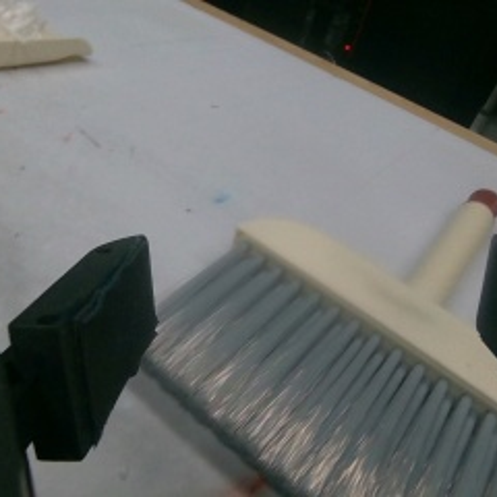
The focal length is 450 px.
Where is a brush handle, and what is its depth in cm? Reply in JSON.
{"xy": [466, 232], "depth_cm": 25.1}
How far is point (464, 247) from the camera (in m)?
0.241
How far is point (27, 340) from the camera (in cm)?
6.3
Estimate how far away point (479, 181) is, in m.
0.360
